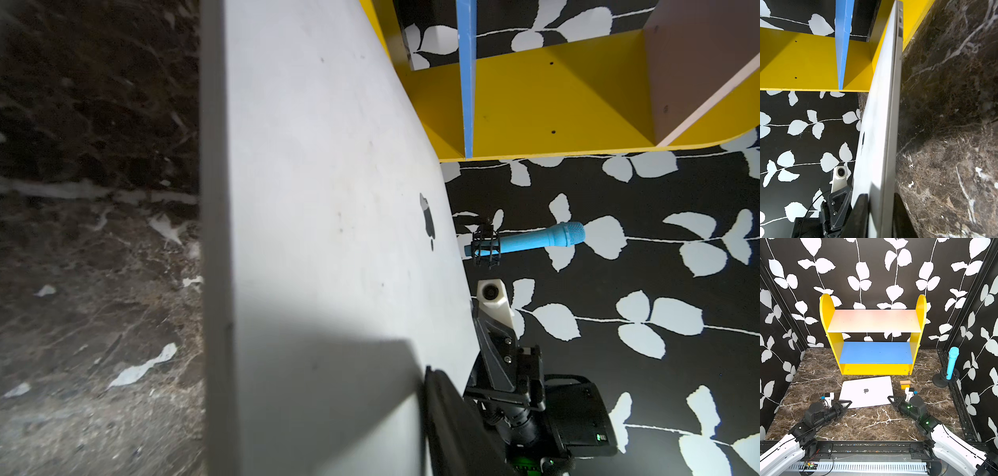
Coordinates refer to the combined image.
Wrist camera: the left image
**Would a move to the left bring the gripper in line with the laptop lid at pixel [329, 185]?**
Yes

